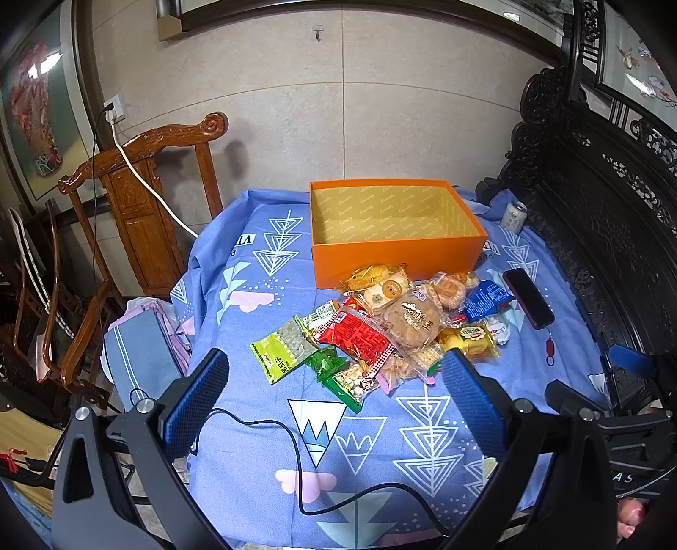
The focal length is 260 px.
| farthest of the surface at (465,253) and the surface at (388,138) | the surface at (388,138) |
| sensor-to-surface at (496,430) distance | 6 cm |
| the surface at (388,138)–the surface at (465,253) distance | 36 cm |
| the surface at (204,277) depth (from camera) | 58 cm |
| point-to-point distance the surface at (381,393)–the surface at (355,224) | 41 cm |
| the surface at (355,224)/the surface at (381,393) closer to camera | the surface at (381,393) |
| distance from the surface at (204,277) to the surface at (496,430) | 64 cm |
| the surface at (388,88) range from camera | 49 cm |
